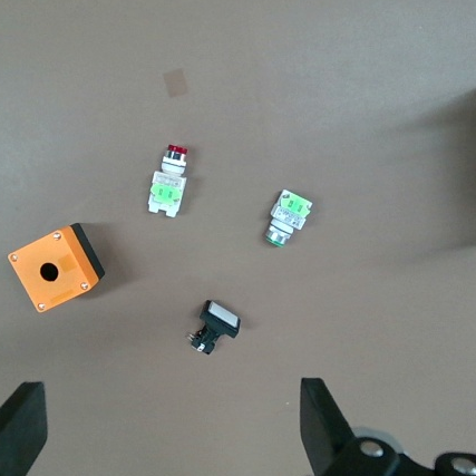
**Grasp planning: width of the orange box in cm?**
8.9

**Let me know the depth of the orange box. Report lengths in cm.**
48.8

